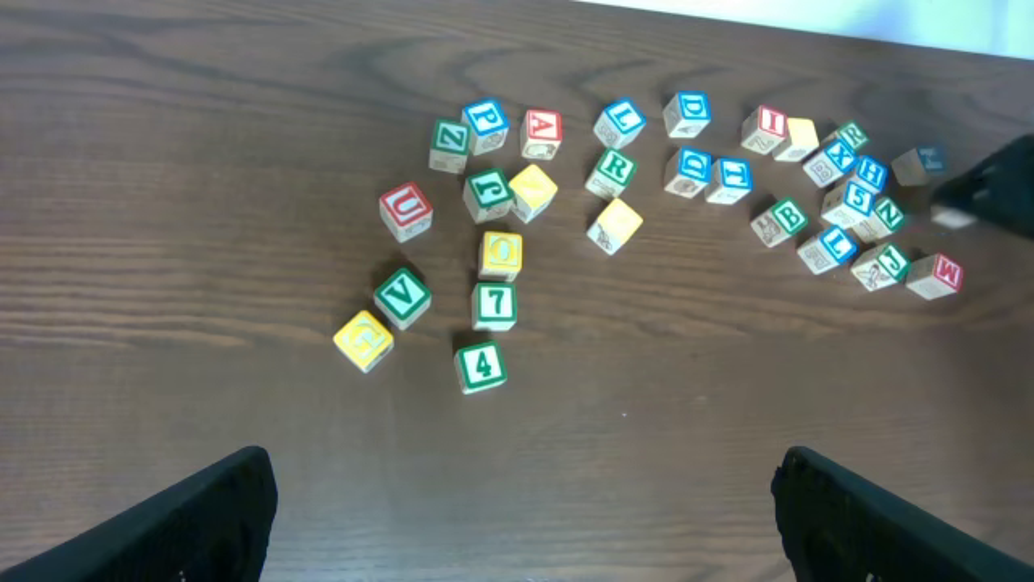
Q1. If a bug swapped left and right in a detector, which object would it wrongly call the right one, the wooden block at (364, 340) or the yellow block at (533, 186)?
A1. The wooden block.

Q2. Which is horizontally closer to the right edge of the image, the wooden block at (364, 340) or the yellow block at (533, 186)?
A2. The yellow block.

